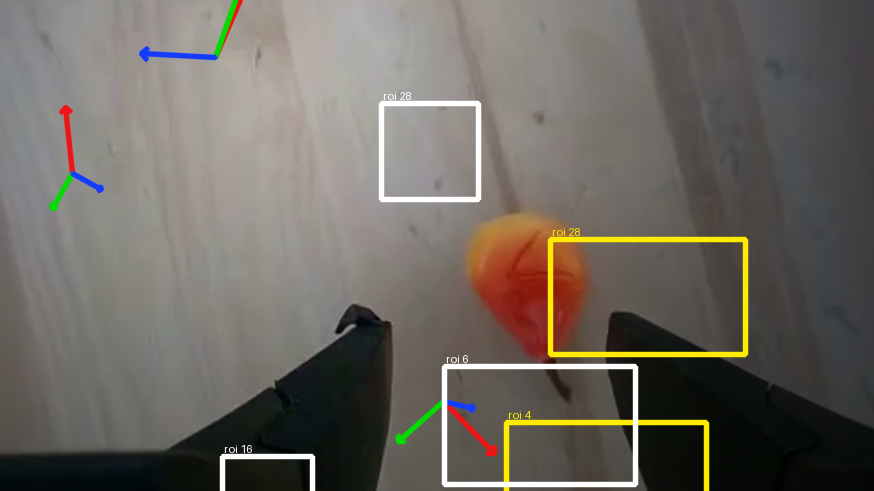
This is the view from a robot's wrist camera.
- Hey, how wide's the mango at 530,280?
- 31 millimetres
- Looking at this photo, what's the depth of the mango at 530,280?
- 125 millimetres
